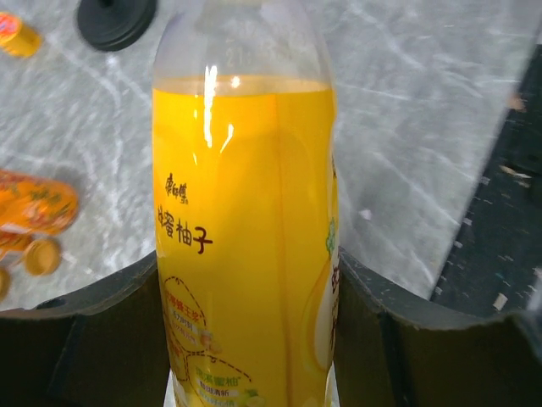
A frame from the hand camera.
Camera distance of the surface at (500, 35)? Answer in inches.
11.9 in
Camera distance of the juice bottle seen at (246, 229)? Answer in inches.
3.0 in
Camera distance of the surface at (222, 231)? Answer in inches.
3.0 in
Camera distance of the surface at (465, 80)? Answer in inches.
11.8 in
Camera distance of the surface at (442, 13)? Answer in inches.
12.6 in
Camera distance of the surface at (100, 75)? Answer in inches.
16.4 in
